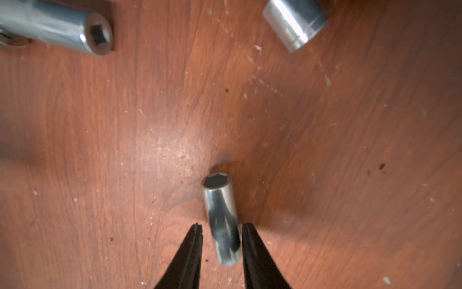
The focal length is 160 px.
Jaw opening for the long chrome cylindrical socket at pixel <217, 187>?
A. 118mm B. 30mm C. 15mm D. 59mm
C
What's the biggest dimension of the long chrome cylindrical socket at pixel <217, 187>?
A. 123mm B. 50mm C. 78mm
B
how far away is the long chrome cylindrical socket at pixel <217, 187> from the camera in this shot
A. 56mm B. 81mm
B
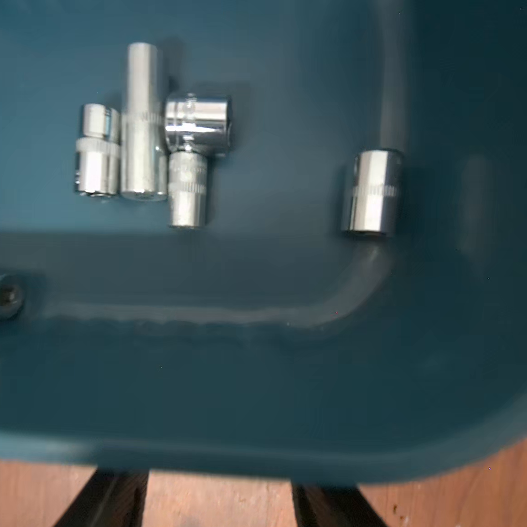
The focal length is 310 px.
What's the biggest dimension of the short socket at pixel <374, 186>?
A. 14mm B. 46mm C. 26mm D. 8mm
C
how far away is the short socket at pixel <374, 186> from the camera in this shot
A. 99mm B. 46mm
A
